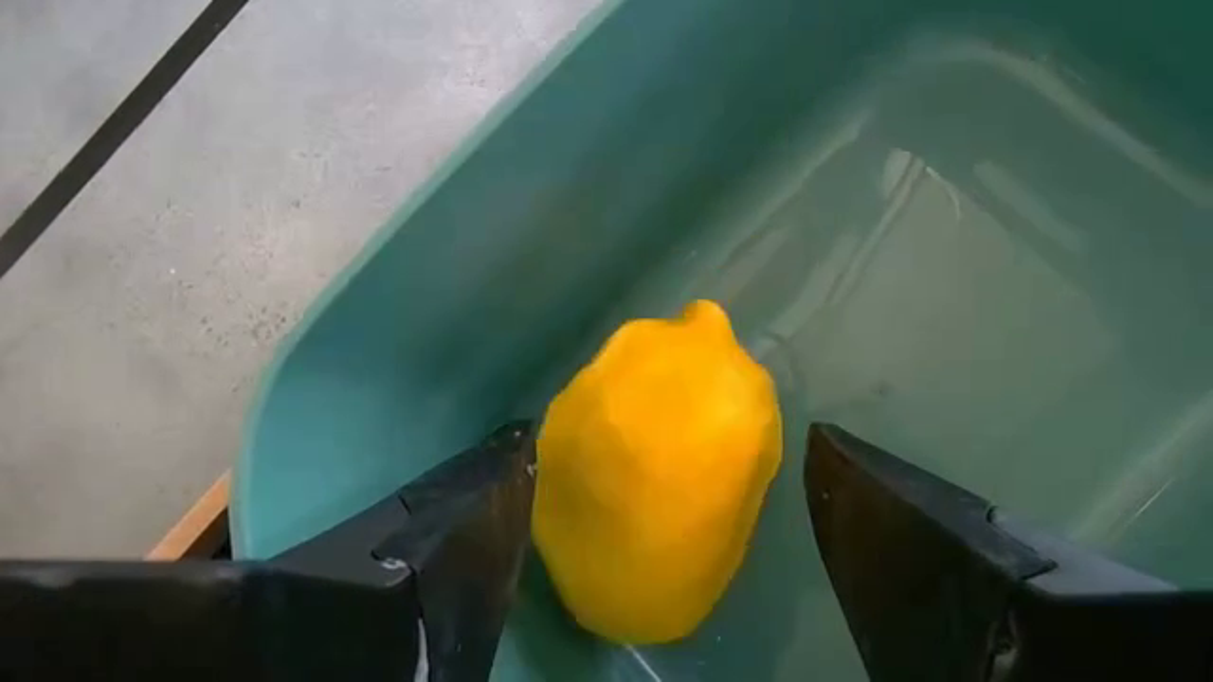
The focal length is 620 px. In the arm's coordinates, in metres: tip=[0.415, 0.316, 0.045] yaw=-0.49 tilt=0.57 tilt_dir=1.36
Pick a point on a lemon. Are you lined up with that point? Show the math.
Lemon: pixel (660, 472)
Going straight down, the gripper lands at: (669, 454)
Error right in the picture ≈ -0.001 m
Error up in the picture ≈ -0.004 m
Picture right, in the arm's axes = (cos(yaw), sin(yaw)) = (cos(-0.49), sin(-0.49)) = (0.882, -0.471)
Picture up, in the arm's axes = (-sin(yaw), cos(yaw)) = (0.471, 0.882)
Move = error right * picture right + error up * picture up = -0.001 * (0.882, -0.471) + (-0.004) * (0.471, 0.882) = (-0.003, -0.003) m
Target = tip + move = (0.415, 0.316) + (-0.003, -0.003) = (0.412, 0.313) m
Distance to move = sqrt((-0.003)^2 + (-0.003)^2) = 0.004 m
Lined up (within 0.02 m)? 0.004 < 0.02, so yes
